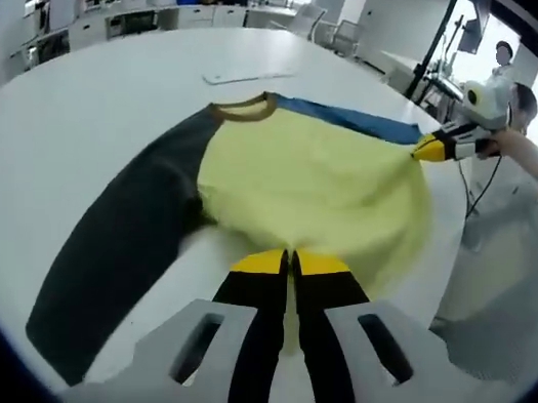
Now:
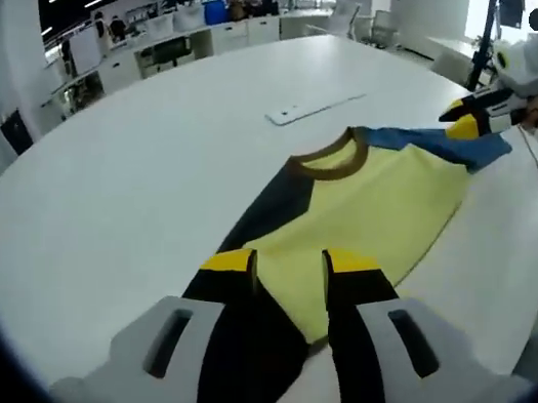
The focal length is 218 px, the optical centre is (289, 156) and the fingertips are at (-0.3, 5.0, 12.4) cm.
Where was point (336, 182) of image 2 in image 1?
[241, 123]
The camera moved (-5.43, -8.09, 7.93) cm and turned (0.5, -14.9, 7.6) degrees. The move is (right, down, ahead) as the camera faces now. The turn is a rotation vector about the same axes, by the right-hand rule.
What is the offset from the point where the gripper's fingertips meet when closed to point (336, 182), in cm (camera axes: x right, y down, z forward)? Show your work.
In image 1: (241, 123)
Lens distortion: small
With the camera's turn undone = (241, 123) rotated by (-0.5, 14.9, -7.6) degrees = (295, 128)
Parallax in y = 128 - 182 = -54 px
Pixels from centre = 128 - 156 = -28 px
Depth = (focal length * move down - pixels from centre * move ahead) / parallax = (218 * (-8.09) - (-28) * 7.93) / (-54) = (-1763.62 - (-222.04)) / (-54) = -1541.58 / (-54) = 28.5 cm
Right of the camera ~ 6.3 cm
Down from the camera ~ 3.4 cm
Offset = (right, down, depth) - fingertips = (6.3, 3.4, 28.5) - (-0.3, 5.0, 12.4) = (6.6, -1.6, 16.1) cm
Between the fingers? no
